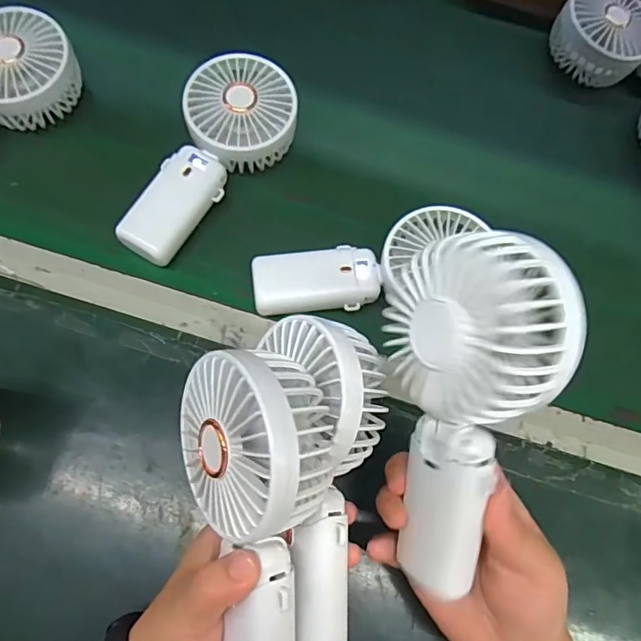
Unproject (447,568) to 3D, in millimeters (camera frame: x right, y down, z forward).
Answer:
(66, 129, 252)

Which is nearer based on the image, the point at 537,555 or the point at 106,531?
the point at 537,555

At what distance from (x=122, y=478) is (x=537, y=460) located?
29.3 cm

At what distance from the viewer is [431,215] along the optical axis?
39.9 cm

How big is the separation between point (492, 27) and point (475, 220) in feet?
0.861

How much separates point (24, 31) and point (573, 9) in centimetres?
46.3

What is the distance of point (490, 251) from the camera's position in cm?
21.7

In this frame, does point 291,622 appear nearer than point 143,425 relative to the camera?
Yes

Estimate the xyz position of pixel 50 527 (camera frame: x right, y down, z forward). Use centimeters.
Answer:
(-17.9, 13.8, 31.8)

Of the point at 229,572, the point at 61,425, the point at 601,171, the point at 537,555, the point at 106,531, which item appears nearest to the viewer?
the point at 229,572

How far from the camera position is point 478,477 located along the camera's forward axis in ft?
0.781

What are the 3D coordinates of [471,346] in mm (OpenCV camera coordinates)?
(64, 12, 217)

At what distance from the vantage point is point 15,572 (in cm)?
30.6

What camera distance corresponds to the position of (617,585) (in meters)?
0.338

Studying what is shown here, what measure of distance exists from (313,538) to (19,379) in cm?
25.4

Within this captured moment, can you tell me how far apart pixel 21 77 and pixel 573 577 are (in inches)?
21.51

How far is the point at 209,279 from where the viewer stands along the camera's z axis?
1.321 ft

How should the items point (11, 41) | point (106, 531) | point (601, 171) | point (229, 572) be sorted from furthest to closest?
1. point (601, 171)
2. point (11, 41)
3. point (106, 531)
4. point (229, 572)

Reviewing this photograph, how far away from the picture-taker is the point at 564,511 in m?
0.350

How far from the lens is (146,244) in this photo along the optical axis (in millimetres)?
382

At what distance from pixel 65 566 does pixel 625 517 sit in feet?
1.256

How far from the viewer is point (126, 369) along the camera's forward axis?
35.3 cm

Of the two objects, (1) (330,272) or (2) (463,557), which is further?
(1) (330,272)
